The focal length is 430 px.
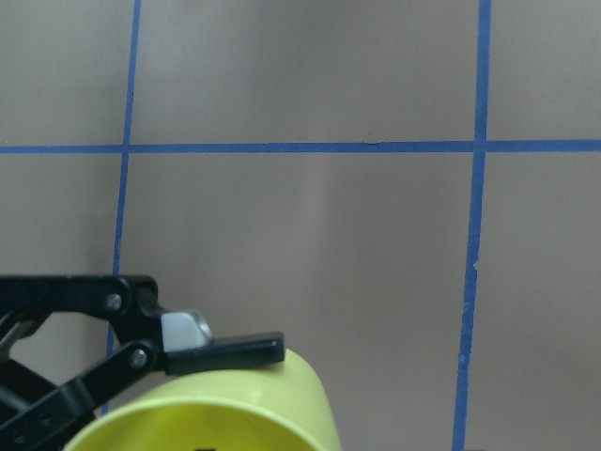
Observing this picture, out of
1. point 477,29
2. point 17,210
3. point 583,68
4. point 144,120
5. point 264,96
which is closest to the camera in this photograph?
point 583,68

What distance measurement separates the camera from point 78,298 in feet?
0.500

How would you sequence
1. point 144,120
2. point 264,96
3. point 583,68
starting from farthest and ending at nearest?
point 144,120 > point 264,96 > point 583,68

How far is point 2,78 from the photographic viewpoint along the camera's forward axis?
0.572 metres

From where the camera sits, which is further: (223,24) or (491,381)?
(223,24)

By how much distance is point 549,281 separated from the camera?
35.1 centimetres

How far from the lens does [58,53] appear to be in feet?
1.759

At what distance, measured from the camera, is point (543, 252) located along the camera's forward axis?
13.91 inches

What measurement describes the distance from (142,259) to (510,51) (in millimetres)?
420

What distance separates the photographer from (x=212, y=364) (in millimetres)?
143

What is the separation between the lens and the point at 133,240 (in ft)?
1.613

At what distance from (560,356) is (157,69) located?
19.08 inches

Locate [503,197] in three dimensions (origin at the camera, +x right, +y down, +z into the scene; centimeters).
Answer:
(17.1, -2.2, 36.6)

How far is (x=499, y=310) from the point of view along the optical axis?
0.363m

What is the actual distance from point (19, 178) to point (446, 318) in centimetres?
53.6

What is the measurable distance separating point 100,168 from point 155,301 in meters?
0.396

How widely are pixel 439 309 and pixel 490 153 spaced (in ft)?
0.466

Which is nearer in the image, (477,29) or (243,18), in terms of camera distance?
(477,29)

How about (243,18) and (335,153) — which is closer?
(335,153)

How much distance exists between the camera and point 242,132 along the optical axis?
17.74 inches

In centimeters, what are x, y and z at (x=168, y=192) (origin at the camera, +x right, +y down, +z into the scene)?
(-14.6, -3.5, 47.8)

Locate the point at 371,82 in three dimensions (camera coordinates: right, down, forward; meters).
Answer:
(0.066, -0.133, 0.408)

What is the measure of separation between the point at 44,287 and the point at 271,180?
0.982 ft
